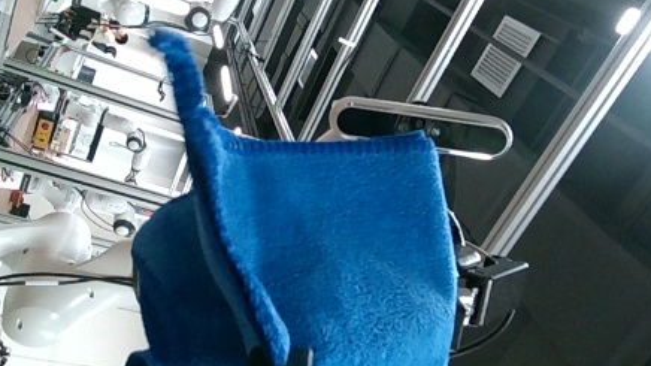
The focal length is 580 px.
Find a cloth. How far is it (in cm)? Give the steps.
Position in the image: (315, 245)
Opposite edges: (143, 228), (455, 256)
Apparent span = sqrt((455 - 143)**2 + (256 - 228)**2) = 313 px
Actual span ~ 9.9 cm
Distance from the camera = focal length * actual span / apparent span = 580 * 9.9 / 313 = 18.3 cm
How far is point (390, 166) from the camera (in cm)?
19.2
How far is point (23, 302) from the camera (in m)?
0.897
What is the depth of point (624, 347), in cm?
229.0
